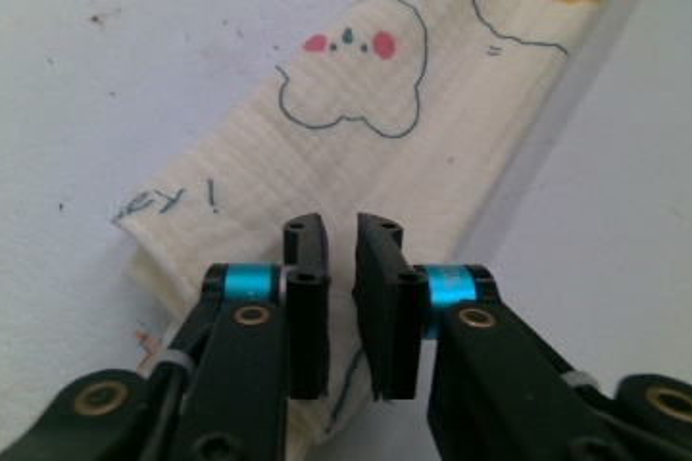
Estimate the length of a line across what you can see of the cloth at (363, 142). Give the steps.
Physical span ≈ 6.8 cm
Edge pixels: (288, 59), (456, 244)
Span in pixels = √((456 - 288)² + (244 - 59)²) = 250 px
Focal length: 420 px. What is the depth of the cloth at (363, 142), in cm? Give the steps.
Depth = focal length × physical span / span in pixels = 420 × 6.8 / 250 = 11.4 cm
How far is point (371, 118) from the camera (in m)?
0.125
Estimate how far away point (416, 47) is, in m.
0.140
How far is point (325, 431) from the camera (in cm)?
8.6
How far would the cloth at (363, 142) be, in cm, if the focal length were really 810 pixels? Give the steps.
Depth = focal length × physical span / span in pixels = 810 × 6.8 / 250 = 22.0 cm
